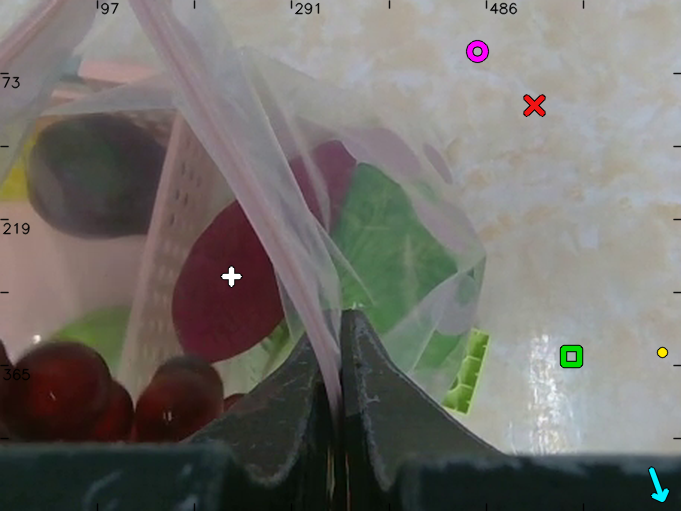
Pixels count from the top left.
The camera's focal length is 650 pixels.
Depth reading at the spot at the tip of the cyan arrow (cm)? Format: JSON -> {"value_cm": 3.2}
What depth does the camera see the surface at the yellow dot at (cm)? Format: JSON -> {"value_cm": 37.0}
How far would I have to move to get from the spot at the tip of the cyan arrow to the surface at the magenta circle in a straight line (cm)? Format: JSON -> {"value_cm": 41.0}
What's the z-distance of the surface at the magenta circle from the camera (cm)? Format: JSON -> {"value_cm": 40.9}
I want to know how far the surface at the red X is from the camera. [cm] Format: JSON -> {"value_cm": 39.9}
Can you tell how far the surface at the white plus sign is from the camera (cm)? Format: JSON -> {"value_cm": 26.1}
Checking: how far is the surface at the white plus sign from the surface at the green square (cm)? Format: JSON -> {"value_cm": 21.8}
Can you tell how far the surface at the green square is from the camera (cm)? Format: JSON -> {"value_cm": 37.5}
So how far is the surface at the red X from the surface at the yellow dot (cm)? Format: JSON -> {"value_cm": 16.7}
